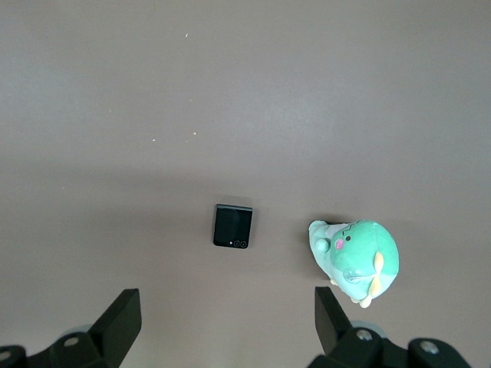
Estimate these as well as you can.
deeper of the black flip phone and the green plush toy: the black flip phone
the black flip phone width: 68 mm
